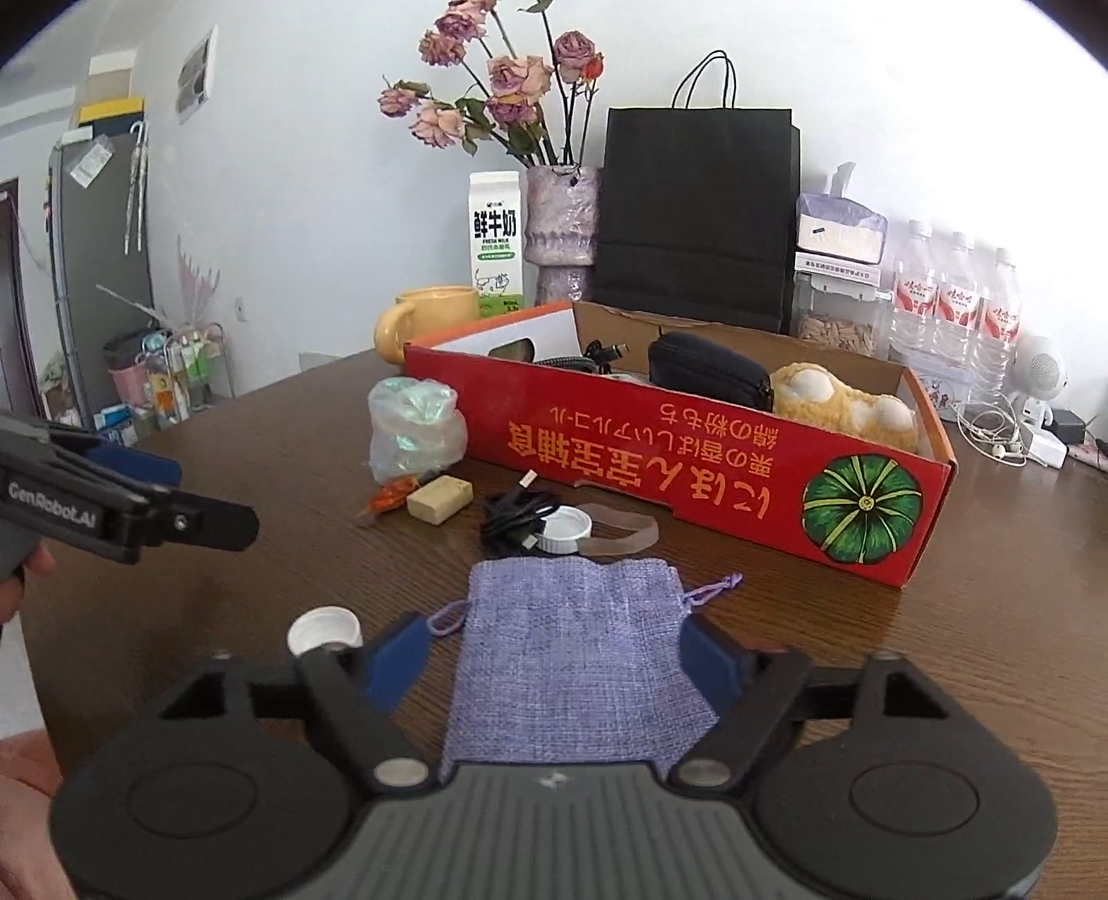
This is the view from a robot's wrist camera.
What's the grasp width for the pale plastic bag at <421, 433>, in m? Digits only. 0.053
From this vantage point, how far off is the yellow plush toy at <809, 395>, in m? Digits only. 0.253
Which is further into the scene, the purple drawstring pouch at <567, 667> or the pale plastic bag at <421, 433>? pale plastic bag
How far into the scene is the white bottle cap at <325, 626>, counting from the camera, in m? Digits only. 0.190
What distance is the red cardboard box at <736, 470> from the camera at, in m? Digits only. 0.239
